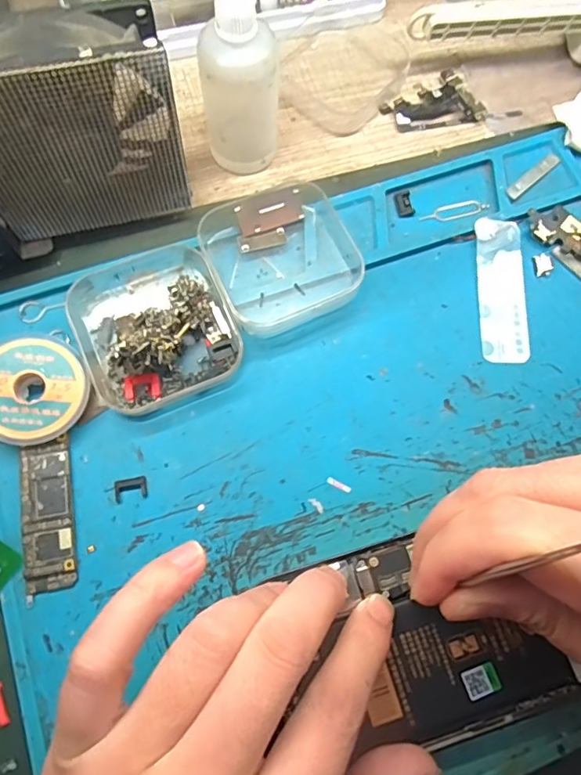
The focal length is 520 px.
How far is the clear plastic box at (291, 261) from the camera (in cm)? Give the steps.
Endpoints: (249, 196), (312, 321)
Real size ~ 6.4 cm
Apparent size = sqrt((312 - 249)**2 + (321 - 196)**2) = 140 px
Depth = focal length * real size / apparent size = 520 * 6.4 / 140 = 23.8 cm
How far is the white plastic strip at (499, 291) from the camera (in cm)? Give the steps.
Endpoints: (495, 219), (507, 364)
Real size ~ 6.8 cm
Apparent size = sqrt((507 - 495)**2 + (364 - 219)**2) = 145 px
Depth = focal length * real size / apparent size = 520 * 6.8 / 145 = 24.4 cm
